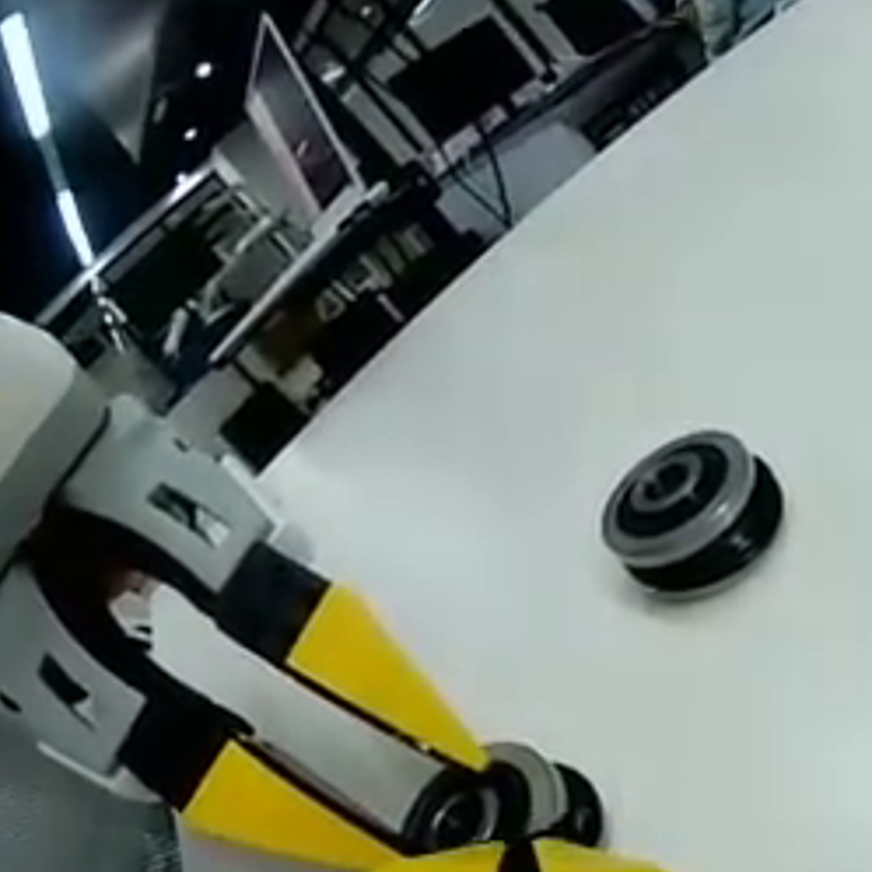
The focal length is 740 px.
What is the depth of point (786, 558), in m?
0.16
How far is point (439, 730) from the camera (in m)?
0.14
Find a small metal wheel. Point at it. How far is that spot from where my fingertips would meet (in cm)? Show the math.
Where the fingertips would meet: pixel (520, 835), depth ~ 12.5 cm
Small metal wheel: pixel (691, 513), depth ~ 16.6 cm
Forward = object depth - fingertip depth = 16.6 - 12.5 = 4.1 cm
Right of the fingertips ~ 4.0 cm
Down from the fingertips ~ -5.8 cm
Straight-line distance = sqrt(forward**2 + right**2 + down**2) = sqrt(4.1**2 + 4.0**2 + (-5.8)**2) = 8.2 cm
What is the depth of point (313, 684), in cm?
14.7
